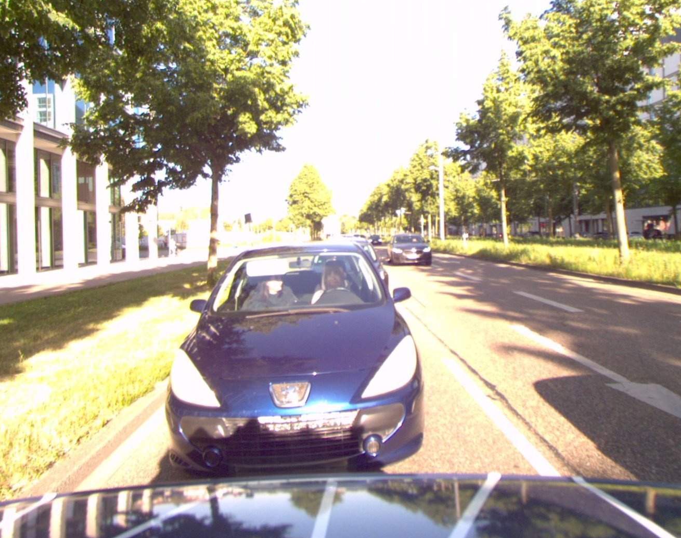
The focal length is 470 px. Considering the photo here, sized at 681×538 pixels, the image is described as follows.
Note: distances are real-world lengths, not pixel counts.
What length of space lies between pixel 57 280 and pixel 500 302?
58.4 feet

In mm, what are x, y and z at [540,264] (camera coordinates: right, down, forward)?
(7431, -219, 17768)

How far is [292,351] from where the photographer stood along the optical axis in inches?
126

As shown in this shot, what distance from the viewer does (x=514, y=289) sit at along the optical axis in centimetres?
1299

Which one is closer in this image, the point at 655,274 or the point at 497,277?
the point at 655,274

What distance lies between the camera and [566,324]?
825cm

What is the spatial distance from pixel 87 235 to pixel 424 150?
93.6ft

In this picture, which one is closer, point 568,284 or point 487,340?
point 487,340

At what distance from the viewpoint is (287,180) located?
172 feet

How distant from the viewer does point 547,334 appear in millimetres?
7552

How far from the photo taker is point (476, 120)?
25591mm

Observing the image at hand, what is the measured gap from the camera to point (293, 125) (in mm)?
12965

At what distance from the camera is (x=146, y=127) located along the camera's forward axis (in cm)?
1352

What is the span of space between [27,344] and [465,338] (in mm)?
6960

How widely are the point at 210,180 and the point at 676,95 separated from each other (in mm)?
23657

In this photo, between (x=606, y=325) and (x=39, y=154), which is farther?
(x=39, y=154)

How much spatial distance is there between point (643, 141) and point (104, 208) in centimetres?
3580

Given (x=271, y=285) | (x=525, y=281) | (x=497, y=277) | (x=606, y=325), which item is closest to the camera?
(x=271, y=285)

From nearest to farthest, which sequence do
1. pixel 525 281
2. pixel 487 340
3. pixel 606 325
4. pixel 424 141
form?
pixel 487 340 → pixel 606 325 → pixel 525 281 → pixel 424 141

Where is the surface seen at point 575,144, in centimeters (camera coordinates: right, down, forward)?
(1699, -906, 3400)

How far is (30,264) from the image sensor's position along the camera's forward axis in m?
22.2

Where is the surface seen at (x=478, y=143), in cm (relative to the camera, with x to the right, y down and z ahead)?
(698, -639, 2376)

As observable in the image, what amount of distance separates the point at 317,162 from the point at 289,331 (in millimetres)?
51237
